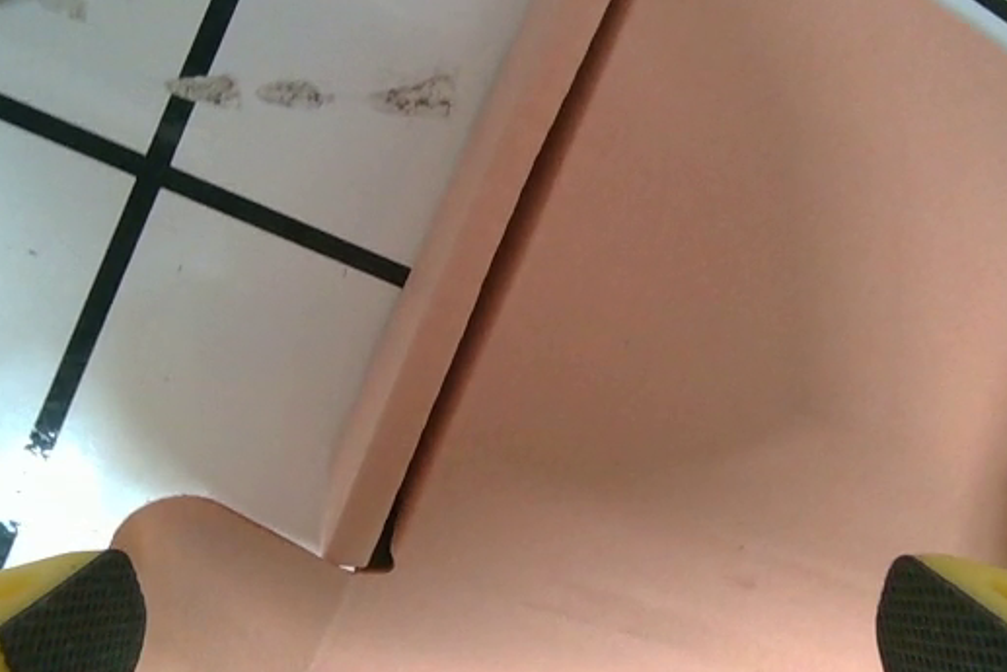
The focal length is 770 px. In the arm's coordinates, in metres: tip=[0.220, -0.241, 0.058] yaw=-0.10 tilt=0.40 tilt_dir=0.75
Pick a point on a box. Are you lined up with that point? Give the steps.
Box: at (758, 324)
Where the gripper would land: (483, 540)
Gap right in the image ~ 0.040 m
Gap up in the image ~ 0.029 m
Image right, in the arm's axes = (cos(yaw), sin(yaw)) = (cos(-0.10), sin(-0.10)) = (0.995, -0.100)
Image up, in the arm's axes = (-sin(yaw), cos(yaw)) = (0.100, 0.995)
Move = gap right * image right + gap up * image up = 0.040 * (0.995, -0.100) + 0.029 * (0.100, 0.995) = (0.043, 0.025) m
Goal = tip + move = (0.220, -0.241) + (0.043, 0.025) = (0.263, -0.216) m
Length of the move = sqrt(0.043**2 + 0.025**2) = 0.050 m
Lined up (within 0.02 m)? 0.050 >= 0.02, so no
